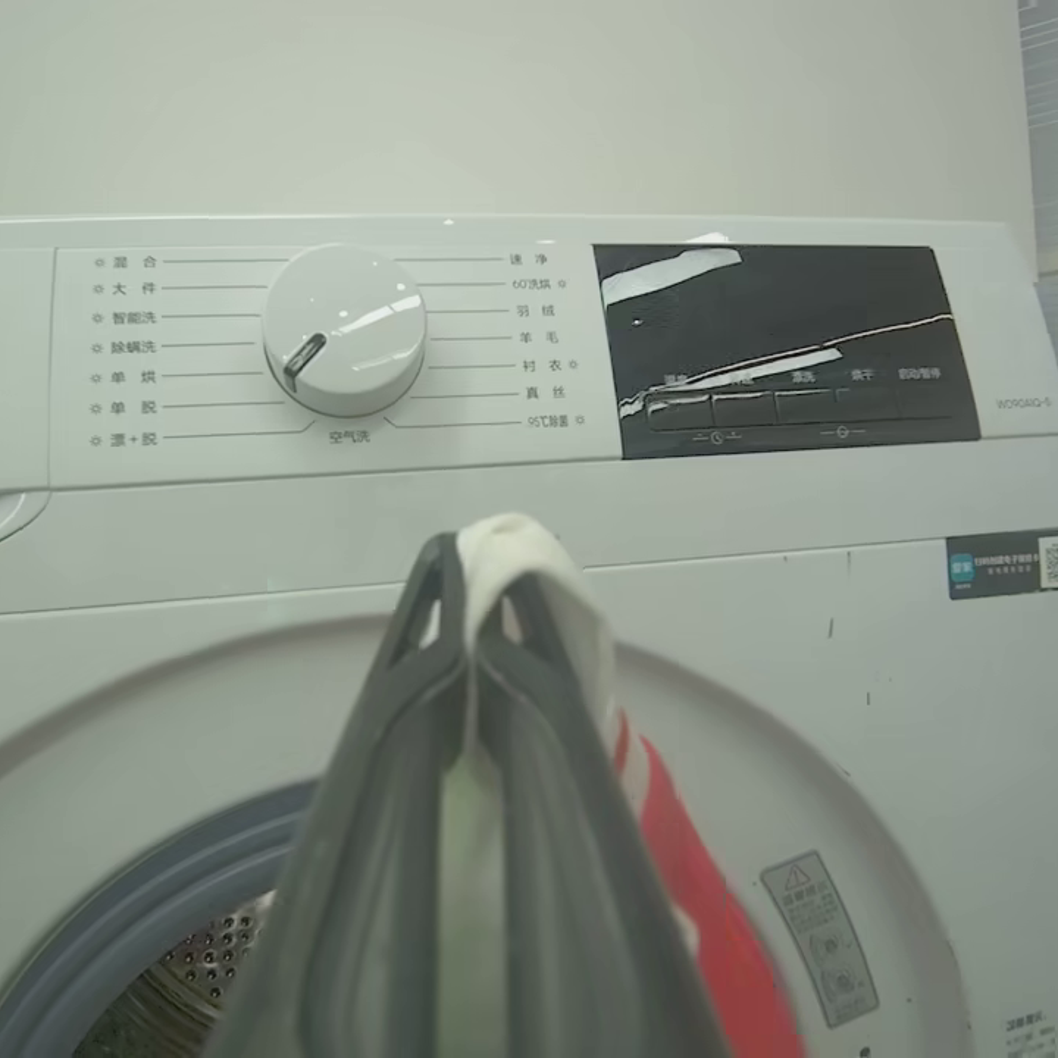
Query: Planning a pinch grasp: is the dial narrower than the 4 cm finger gap?
Result: No.
